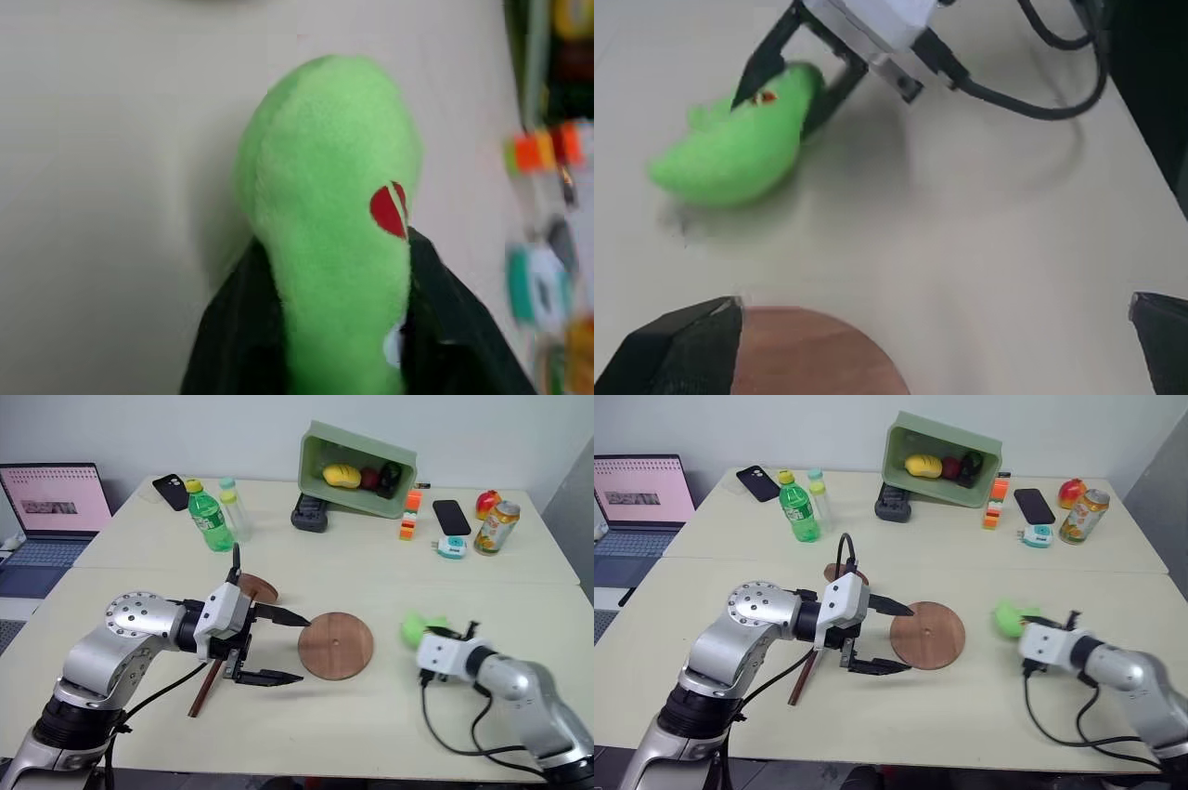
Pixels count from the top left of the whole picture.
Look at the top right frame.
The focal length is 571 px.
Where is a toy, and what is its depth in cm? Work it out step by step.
Pixel: (737, 150)
Opposite edges: (659, 186), (804, 117)
Size in the image = sqrt((804 - 659)^2 + (186 - 117)^2) = 161 px
Physical size ≈ 7.9 cm
Distance from the camera = focal length * physical size / size in the image = 571 * 7.9 / 161 = 28.0 cm
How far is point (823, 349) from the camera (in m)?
0.240
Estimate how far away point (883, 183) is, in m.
0.317
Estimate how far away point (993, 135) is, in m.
0.332
